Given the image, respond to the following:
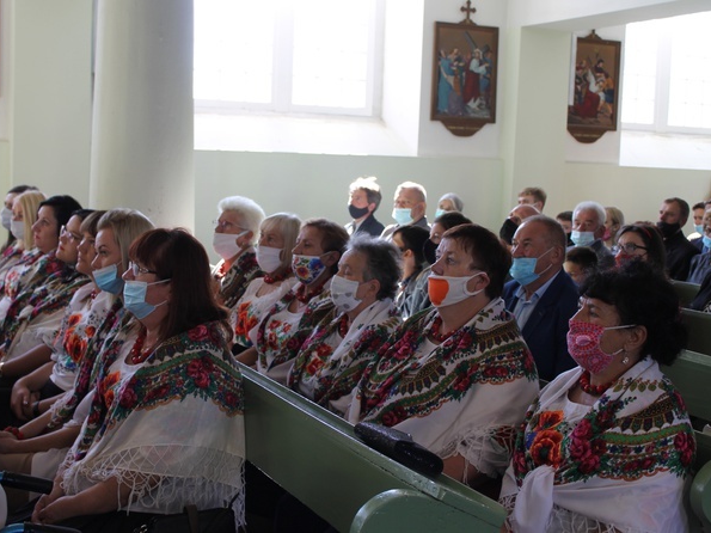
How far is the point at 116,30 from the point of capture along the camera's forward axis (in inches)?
226

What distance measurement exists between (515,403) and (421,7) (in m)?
8.41

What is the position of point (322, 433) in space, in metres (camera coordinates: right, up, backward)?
(-0.10, -0.50, -2.79)

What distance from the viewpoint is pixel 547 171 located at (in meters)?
11.4

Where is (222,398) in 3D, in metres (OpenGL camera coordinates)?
(-0.44, -0.44, -3.07)

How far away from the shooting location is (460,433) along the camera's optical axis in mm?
3006

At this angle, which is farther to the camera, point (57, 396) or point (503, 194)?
point (503, 194)

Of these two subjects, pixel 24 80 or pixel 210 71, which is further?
pixel 210 71

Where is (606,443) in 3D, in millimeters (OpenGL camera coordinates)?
(701, -496, -2577)

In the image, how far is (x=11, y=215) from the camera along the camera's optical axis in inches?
274

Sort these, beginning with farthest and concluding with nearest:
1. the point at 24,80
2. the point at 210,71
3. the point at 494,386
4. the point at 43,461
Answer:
the point at 210,71
the point at 24,80
the point at 43,461
the point at 494,386

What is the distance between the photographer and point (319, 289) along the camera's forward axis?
4409 mm

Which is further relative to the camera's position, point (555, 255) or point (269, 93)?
point (269, 93)

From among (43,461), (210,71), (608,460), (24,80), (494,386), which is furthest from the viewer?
(210,71)

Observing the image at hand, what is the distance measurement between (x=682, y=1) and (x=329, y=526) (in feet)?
24.5

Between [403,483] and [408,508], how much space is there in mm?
167

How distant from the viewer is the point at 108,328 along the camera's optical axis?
148 inches

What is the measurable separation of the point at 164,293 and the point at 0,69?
6681mm

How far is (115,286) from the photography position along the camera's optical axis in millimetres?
3880

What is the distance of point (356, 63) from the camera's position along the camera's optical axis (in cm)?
1139

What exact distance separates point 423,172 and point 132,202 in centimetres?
557

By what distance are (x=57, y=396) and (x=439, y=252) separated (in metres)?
1.96

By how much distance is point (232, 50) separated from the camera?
1075 cm
